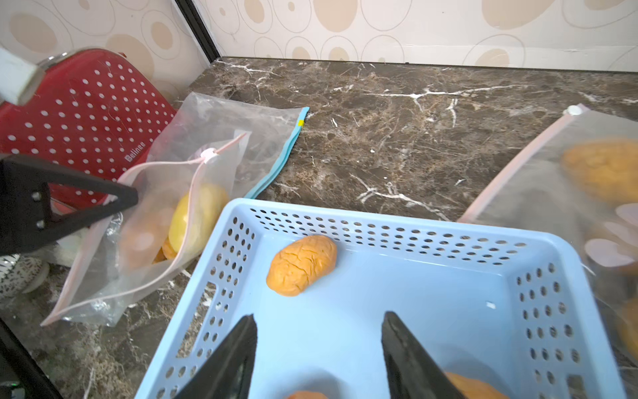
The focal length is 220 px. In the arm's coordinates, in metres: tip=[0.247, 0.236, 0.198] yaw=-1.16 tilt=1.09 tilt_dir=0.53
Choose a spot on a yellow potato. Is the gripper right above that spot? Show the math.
Yellow potato: at (306, 259)
Where the gripper would land: (354, 350)
Gap right in the picture ~ -0.042 m
Gap up in the picture ~ 0.076 m
Picture right, in the arm's axes = (cos(yaw), sin(yaw)) = (cos(-1.16), sin(-1.16)) = (0.399, -0.917)
Picture up, in the arm's axes = (-sin(yaw), cos(yaw)) = (0.917, 0.399)
Move = gap right * picture right + gap up * picture up = -0.042 * (0.399, -0.917) + 0.076 * (0.917, 0.399) = (0.053, 0.069) m
Goal = tip + move = (0.247, 0.236) + (0.053, 0.069) = (0.300, 0.305) m
Distance to move = sqrt(0.053**2 + 0.069**2) = 0.087 m
Lined up (within 0.02 m)? 0.087 >= 0.02, so no
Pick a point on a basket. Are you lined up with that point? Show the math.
Basket: at (486, 290)
Where the gripper would land: (354, 350)
Gap right in the picture ~ 0.147 m
Gap up in the picture ~ 0.052 m
Picture right, in the arm's axes = (cos(yaw), sin(yaw)) = (cos(-1.16), sin(-1.16)) = (0.399, -0.917)
Picture up, in the arm's axes = (-sin(yaw), cos(yaw)) = (0.917, 0.399)
Move = gap right * picture right + gap up * picture up = 0.147 * (0.399, -0.917) + 0.052 * (0.917, 0.399) = (0.106, -0.114) m
Goal = tip + move = (0.247, 0.236) + (0.106, -0.114) = (0.353, 0.122) m
Distance to move = sqrt(0.106**2 + (-0.114)**2) = 0.156 m
Lined up (within 0.02 m)? 0.156 >= 0.02, so no
